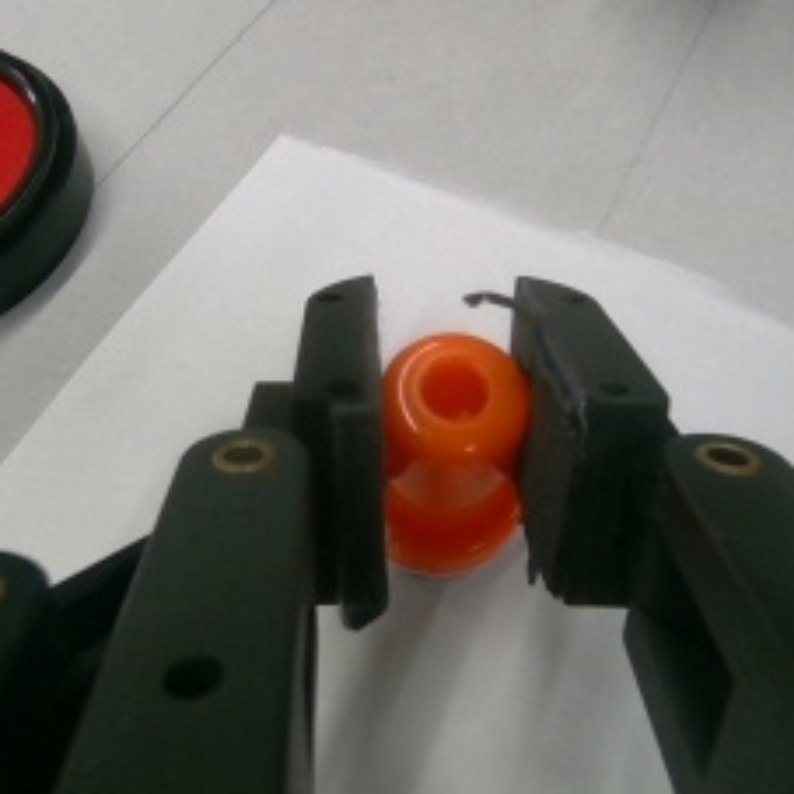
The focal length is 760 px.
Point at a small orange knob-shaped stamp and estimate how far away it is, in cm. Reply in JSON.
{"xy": [456, 400], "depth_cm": 9.9}
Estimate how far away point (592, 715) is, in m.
0.102
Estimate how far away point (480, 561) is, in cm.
10.7
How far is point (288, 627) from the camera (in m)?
0.053
